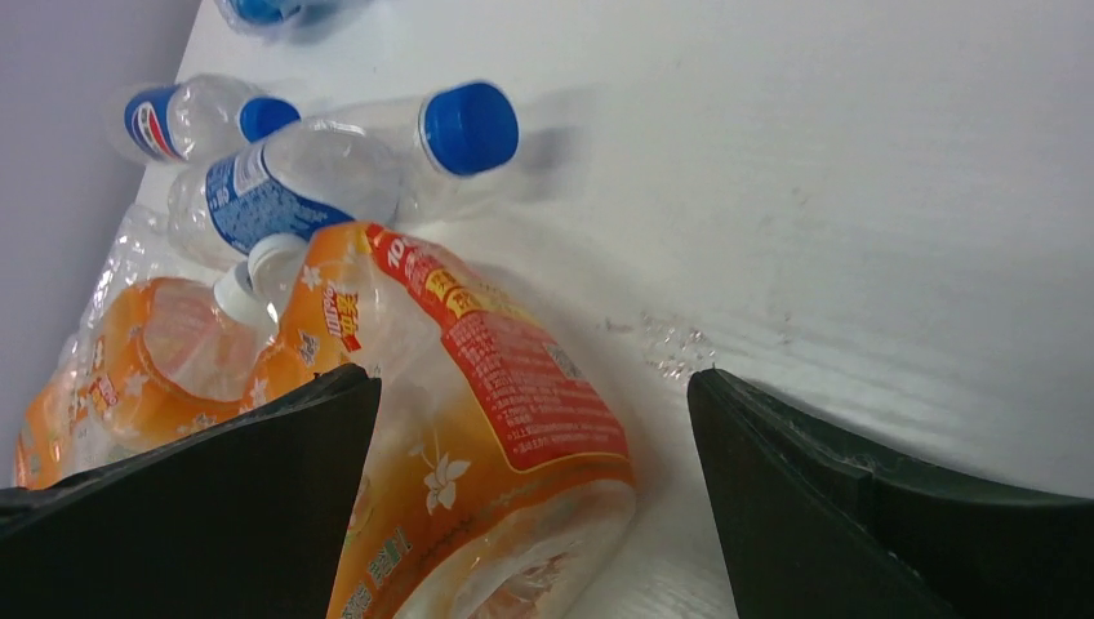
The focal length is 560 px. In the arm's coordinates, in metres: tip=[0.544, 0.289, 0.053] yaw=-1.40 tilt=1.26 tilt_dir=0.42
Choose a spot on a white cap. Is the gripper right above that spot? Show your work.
White cap: at (234, 295)
Going straight down, the gripper lands at: (531, 377)
Error right in the image: about -0.180 m
Error up in the image: about 0.058 m
Image right, in the arm's axes = (cos(yaw), sin(yaw)) = (cos(-1.40), sin(-1.40)) = (0.170, -0.985)
Image up, in the arm's axes = (-sin(yaw), cos(yaw)) = (0.985, 0.170)
Move = error right * image right + error up * image up = -0.180 * (0.170, -0.985) + 0.058 * (0.985, 0.170) = (0.027, 0.187) m
Goal = tip + move = (0.544, 0.289) + (0.027, 0.187) = (0.571, 0.476) m
Distance to move = sqrt(0.027^2 + 0.187^2) = 0.189 m
Lined up (within 0.02 m)? 0.189 >= 0.02, so no
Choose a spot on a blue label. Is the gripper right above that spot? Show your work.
Blue label: at (146, 110)
Going straight down, the gripper lands at: (531, 377)
Error right in the image: about -0.314 m
Error up in the image: about 0.213 m
Image right, in the arm's axes = (cos(yaw), sin(yaw)) = (cos(-1.40), sin(-1.40)) = (0.170, -0.985)
Image up, in the arm's axes = (-sin(yaw), cos(yaw)) = (0.985, 0.170)
Move = error right * image right + error up * image up = -0.314 * (0.170, -0.985) + 0.213 * (0.985, 0.170) = (0.156, 0.346) m
Goal = tip + move = (0.544, 0.289) + (0.156, 0.346) = (0.700, 0.635) m
Distance to move = sqrt(0.156^2 + 0.346^2) = 0.380 m
Lined up (within 0.02 m)? 0.380 >= 0.02, so no
